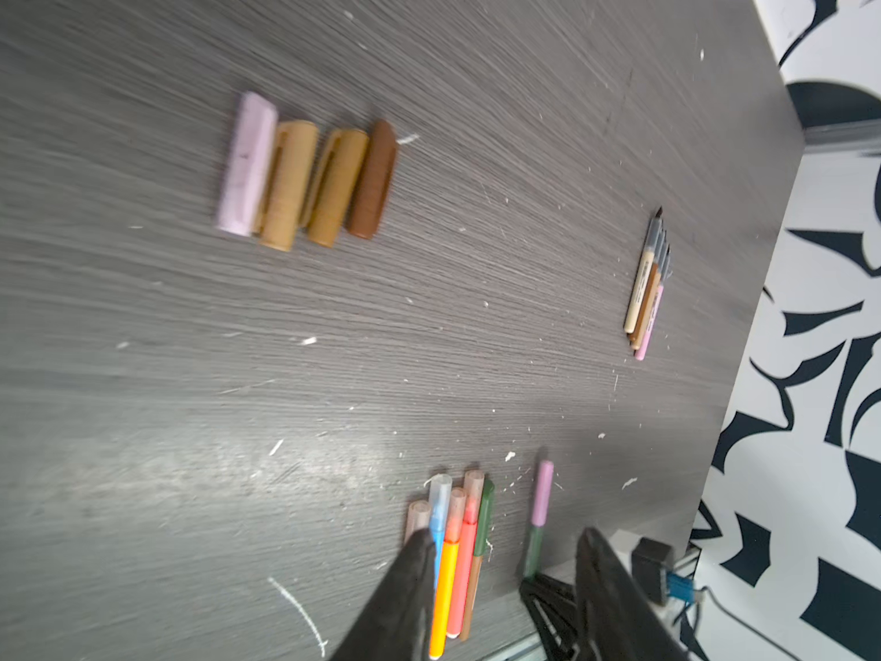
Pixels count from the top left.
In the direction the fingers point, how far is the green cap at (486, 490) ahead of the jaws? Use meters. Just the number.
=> 0.16
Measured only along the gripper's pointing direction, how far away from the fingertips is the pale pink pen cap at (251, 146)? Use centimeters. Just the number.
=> 12
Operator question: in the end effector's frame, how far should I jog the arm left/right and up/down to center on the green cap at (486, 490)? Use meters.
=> left 0.01 and down 0.16
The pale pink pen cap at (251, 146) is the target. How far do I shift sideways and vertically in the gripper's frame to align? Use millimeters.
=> left 107 and up 80
